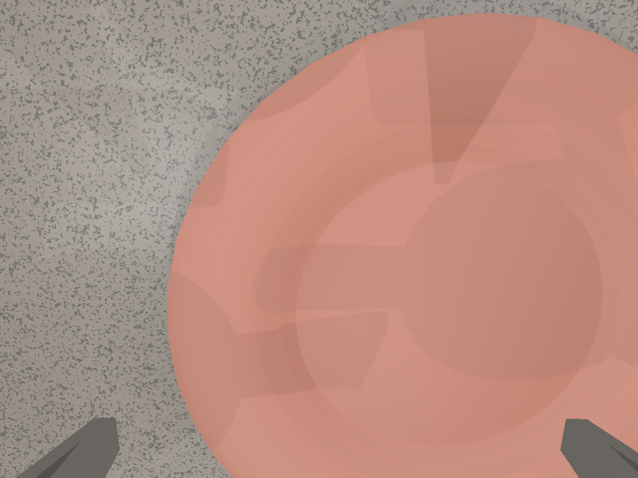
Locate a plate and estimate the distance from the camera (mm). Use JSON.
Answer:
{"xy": [419, 259], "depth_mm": 160}

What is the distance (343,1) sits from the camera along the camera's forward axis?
0.142 metres

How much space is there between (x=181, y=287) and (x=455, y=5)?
0.131 m

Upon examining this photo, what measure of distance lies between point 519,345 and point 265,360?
98 millimetres

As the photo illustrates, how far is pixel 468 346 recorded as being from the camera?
0.555ft

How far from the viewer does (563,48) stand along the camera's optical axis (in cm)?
13.2

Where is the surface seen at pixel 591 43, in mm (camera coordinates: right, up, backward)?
(82, 59, -131)

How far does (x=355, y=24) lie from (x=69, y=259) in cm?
13.2

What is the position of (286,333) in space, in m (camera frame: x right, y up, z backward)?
(-0.012, -0.036, -0.165)

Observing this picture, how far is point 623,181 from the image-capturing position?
14.8 centimetres

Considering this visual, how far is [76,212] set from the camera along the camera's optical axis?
0.158 metres

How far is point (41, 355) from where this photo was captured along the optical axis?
0.171 metres

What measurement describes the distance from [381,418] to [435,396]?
2.3 centimetres

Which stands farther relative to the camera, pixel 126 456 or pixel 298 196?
pixel 126 456

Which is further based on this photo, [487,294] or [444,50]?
[487,294]

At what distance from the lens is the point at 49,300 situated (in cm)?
16.6

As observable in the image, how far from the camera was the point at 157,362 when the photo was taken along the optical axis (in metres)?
0.173
